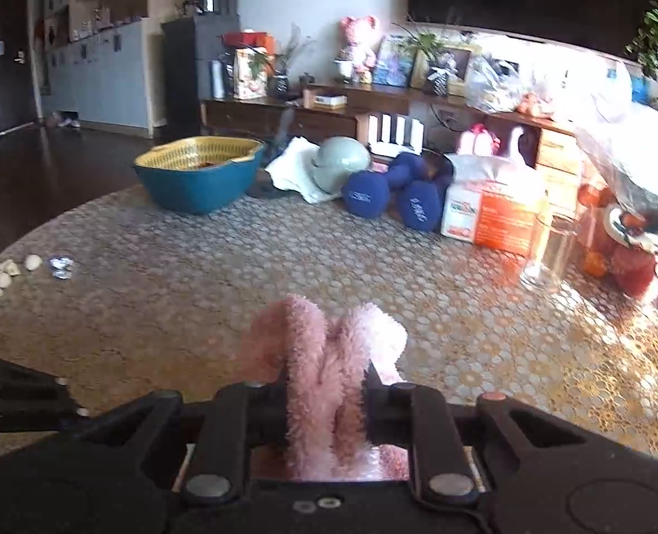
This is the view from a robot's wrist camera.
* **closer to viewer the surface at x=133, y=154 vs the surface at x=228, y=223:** The surface at x=228, y=223
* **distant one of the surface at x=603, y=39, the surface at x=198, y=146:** The surface at x=603, y=39
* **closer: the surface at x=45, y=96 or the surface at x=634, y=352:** The surface at x=634, y=352
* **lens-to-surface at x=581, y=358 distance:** 322 mm
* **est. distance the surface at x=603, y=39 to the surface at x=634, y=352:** 1600 mm
